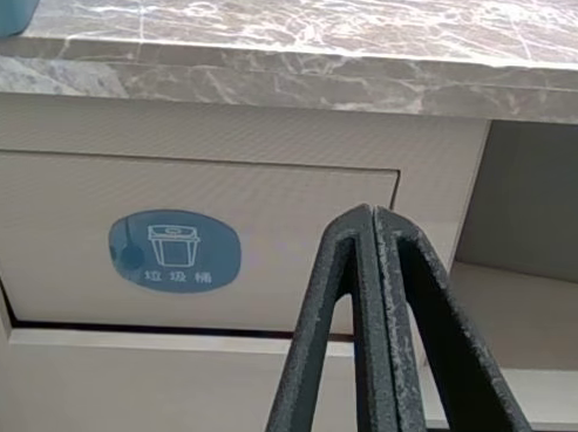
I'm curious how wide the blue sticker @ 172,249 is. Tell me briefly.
4.0in wide.
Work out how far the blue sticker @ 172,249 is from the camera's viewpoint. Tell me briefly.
Depth: 23.5in.
